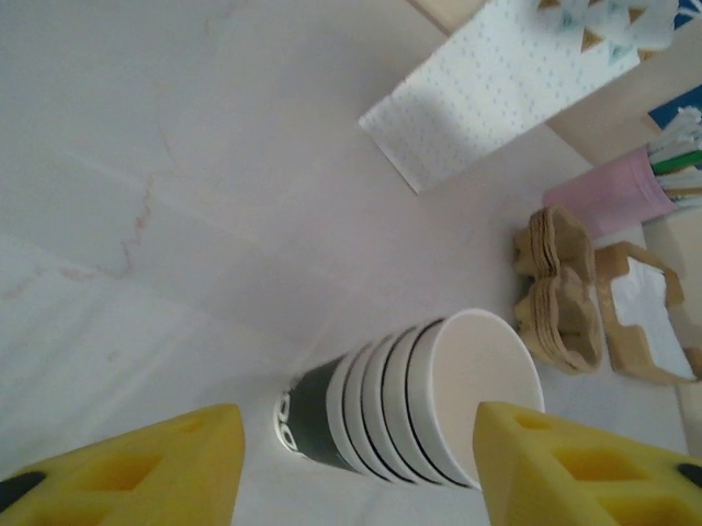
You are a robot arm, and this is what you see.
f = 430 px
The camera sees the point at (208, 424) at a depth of 0.080 metres.
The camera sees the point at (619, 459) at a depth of 0.067 metres.
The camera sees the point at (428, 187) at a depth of 0.492 metres.
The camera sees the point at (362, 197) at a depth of 0.453 metres.
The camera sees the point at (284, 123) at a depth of 0.423 metres.
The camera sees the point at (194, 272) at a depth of 0.323 metres.
